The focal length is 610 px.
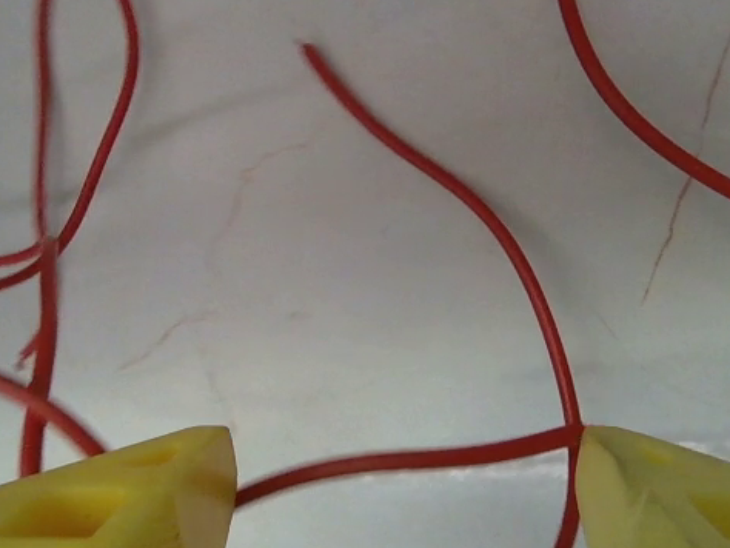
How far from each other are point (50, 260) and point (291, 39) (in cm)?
11.4

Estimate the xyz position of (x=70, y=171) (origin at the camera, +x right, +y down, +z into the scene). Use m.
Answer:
(-0.090, -0.032, 0.188)

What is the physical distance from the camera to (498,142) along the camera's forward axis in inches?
5.13

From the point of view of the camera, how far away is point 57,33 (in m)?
0.177

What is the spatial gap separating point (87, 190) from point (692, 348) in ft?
0.558

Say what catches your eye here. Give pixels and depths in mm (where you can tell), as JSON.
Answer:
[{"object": "table", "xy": [294, 257], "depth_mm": 161}, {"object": "red cables", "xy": [516, 254]}]

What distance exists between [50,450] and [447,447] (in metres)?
0.150

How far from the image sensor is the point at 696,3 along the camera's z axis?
0.353ft

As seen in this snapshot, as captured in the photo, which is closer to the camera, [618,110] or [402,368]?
[618,110]

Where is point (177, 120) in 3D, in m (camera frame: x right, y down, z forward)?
(-0.051, -0.042, 0.166)

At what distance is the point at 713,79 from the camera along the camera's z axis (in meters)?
0.110

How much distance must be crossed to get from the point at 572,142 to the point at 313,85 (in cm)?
6.3

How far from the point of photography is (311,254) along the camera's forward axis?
158 mm

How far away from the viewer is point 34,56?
0.601ft

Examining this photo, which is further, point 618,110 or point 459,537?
point 459,537

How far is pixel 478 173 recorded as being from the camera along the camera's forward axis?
0.134 meters

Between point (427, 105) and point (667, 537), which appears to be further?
point (427, 105)

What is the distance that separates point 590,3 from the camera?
116 millimetres
